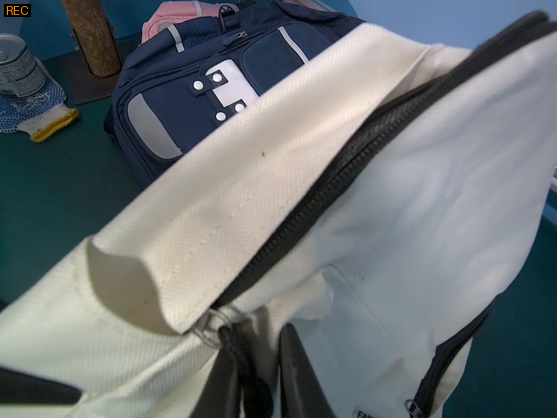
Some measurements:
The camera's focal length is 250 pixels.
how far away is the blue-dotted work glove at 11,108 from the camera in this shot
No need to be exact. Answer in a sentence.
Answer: Judging by eye, the blue-dotted work glove at 11,108 is 37 cm from the camera.
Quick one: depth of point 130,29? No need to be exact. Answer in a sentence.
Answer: The distance from the camera to point 130,29 is 56 cm.
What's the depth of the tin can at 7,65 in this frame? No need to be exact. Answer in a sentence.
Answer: The z-distance from the camera to the tin can at 7,65 is 34 cm.
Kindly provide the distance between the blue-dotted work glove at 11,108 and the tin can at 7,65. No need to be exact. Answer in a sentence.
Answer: A string stretched from the blue-dotted work glove at 11,108 to the tin can at 7,65 would measure 6 cm.
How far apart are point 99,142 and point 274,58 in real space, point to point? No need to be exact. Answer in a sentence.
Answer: The real-world distance between point 99,142 and point 274,58 is approximately 32 cm.
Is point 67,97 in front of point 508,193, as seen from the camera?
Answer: no
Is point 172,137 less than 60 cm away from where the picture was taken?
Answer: yes
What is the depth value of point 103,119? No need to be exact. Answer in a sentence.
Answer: The range from the camera to point 103,119 is 41 cm.
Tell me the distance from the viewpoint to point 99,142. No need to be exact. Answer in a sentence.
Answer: The distance from the camera to point 99,142 is 38 cm.
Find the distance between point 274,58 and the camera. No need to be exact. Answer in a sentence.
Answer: Judging by eye, point 274,58 is 42 cm from the camera.
